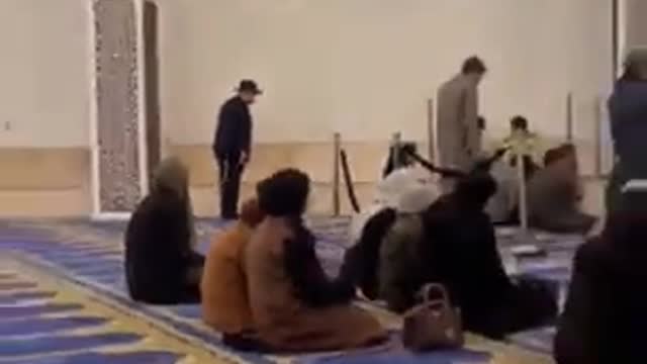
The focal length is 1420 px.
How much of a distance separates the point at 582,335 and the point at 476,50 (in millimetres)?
9230

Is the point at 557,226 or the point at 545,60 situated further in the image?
the point at 545,60

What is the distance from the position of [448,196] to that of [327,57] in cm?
777

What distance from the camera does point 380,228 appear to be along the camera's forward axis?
6441 mm

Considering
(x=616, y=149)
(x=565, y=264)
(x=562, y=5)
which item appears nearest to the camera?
(x=616, y=149)

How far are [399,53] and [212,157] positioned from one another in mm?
2000

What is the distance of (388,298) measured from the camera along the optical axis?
625 centimetres

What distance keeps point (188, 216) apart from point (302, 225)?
1658mm

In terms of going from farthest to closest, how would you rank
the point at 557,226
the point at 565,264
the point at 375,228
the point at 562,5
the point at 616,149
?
the point at 562,5, the point at 557,226, the point at 565,264, the point at 375,228, the point at 616,149

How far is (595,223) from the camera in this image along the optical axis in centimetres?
1002

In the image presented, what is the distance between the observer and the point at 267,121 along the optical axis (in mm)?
13438

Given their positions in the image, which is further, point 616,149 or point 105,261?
point 105,261

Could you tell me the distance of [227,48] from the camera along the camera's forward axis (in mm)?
13297

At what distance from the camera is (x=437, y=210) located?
5.67 meters

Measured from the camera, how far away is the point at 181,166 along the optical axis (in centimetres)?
663

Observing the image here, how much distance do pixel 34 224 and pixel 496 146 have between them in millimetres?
3945

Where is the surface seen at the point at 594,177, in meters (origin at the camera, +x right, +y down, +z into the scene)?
(2.28, -0.04, 11.94)

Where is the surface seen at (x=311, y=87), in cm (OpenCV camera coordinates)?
(-11, -89, 1342)

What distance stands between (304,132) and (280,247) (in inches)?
329

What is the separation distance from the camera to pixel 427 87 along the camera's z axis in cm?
1323

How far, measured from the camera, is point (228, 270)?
5.42 metres

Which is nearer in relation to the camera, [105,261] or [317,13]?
[105,261]

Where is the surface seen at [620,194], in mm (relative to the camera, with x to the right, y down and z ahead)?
(964, 41, 4613)
